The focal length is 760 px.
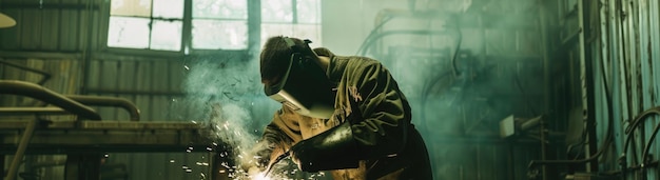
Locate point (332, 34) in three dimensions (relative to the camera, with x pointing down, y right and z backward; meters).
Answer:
(-0.79, 0.04, -10.83)

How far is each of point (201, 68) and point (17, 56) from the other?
263cm

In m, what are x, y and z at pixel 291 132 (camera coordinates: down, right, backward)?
(0.25, -0.23, -4.47)

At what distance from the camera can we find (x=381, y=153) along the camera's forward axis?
3549mm

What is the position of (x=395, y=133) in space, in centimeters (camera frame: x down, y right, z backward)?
(20, 30, -353)

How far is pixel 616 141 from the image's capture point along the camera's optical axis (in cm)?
779

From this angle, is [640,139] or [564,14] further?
[564,14]

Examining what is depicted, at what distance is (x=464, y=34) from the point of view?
446 inches

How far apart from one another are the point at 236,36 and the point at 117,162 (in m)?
2.46

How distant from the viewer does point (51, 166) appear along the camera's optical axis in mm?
10711

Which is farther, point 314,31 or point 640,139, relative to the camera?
point 314,31

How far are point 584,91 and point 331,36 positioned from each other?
145 inches

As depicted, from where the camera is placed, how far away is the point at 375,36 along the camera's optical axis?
35.1 ft

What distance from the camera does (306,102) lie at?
3.95 meters

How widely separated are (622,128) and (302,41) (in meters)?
4.73

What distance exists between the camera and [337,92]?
390cm

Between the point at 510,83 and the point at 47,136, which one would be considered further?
the point at 510,83

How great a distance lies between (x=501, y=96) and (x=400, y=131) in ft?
26.8

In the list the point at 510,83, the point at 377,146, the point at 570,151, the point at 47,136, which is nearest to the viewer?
the point at 377,146

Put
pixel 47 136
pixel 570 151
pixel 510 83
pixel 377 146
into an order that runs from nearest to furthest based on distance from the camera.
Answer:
pixel 377 146, pixel 47 136, pixel 570 151, pixel 510 83

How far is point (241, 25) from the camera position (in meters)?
11.1

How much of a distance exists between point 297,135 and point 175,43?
7.04m

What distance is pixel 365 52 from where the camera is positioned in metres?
10.6
